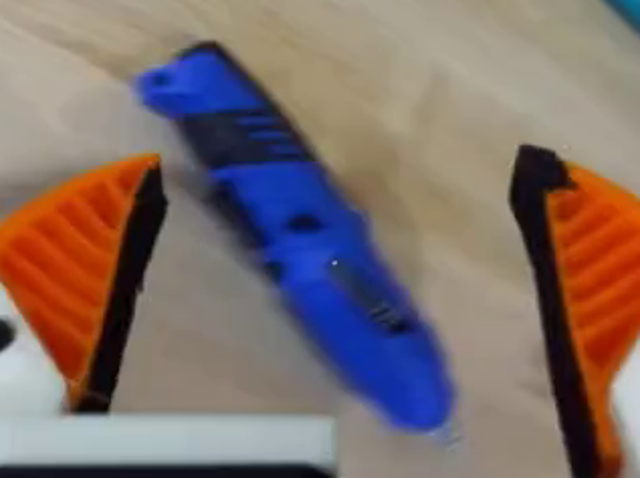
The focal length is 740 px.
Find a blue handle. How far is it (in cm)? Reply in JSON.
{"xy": [301, 226], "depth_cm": 31.7}
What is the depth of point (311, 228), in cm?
31.7
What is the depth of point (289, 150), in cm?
31.8
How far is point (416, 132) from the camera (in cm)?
38.4
